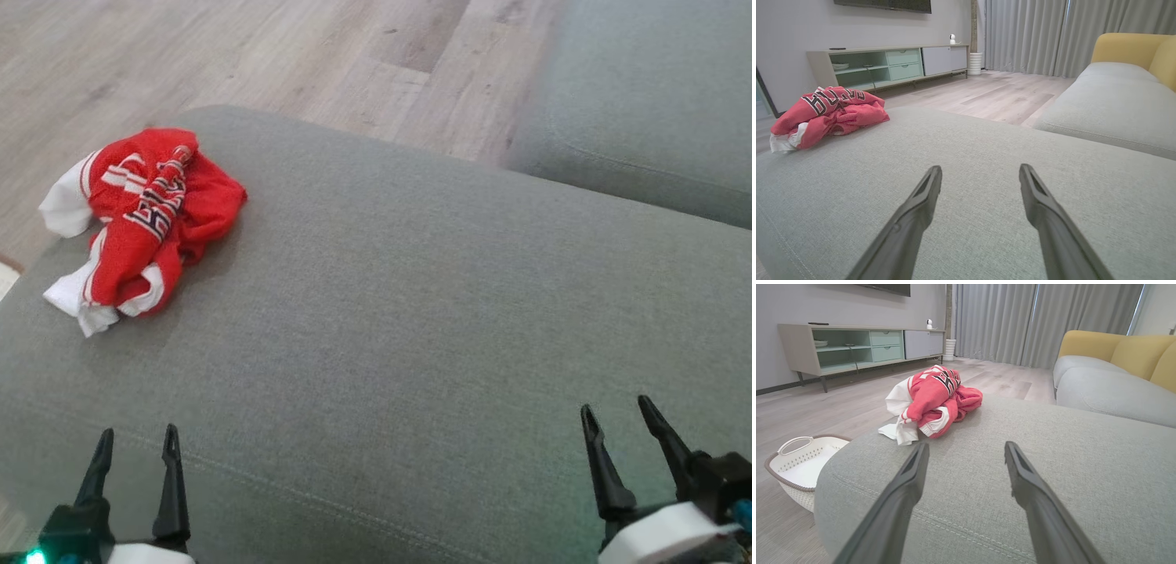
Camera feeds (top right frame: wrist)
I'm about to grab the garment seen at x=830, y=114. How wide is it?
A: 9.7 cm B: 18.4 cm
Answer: A
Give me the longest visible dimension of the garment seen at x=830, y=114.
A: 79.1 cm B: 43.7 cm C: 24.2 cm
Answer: C
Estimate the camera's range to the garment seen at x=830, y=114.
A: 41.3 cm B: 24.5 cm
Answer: A
